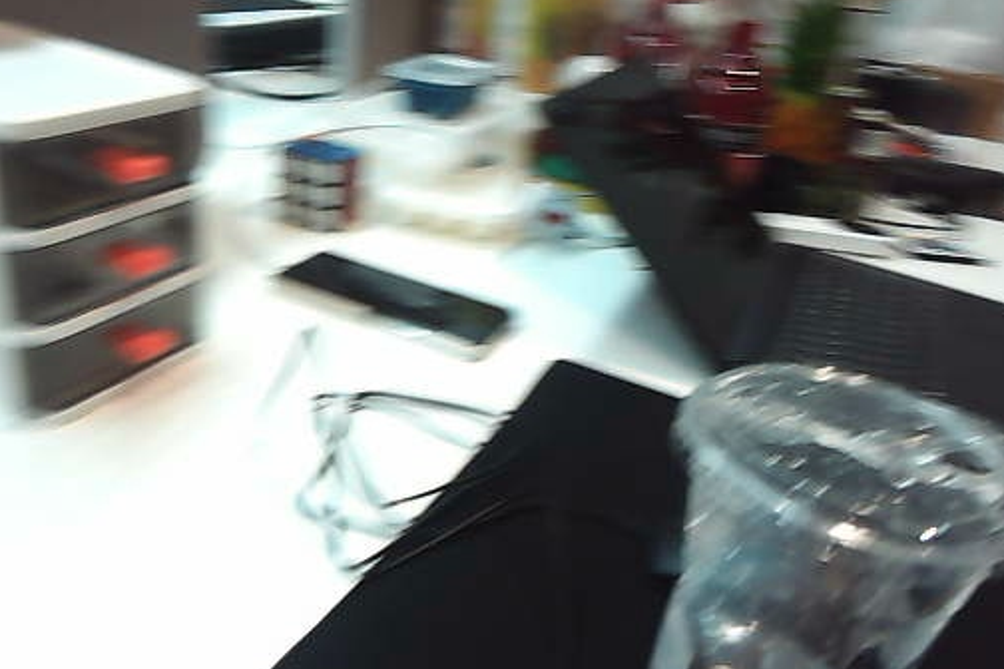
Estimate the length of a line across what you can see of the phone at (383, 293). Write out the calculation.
Real size: about 16.4 cm
Edge pixels: (293, 263), (507, 334)
Size in pixels = sqrt((507 - 293)^2 + (334 - 263)^2) = 225 px
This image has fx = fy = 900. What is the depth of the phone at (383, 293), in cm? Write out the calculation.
Distance from the camera = focal length * real size / size in pixels = 900 * 16.4 / 225 = 65.6 cm
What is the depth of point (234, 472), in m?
0.447
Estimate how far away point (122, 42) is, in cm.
61.9
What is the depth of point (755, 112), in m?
0.815
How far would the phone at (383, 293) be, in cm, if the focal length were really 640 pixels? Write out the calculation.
Distance from the camera = focal length * real size / size in pixels = 640 * 16.4 / 225 = 46.6 cm
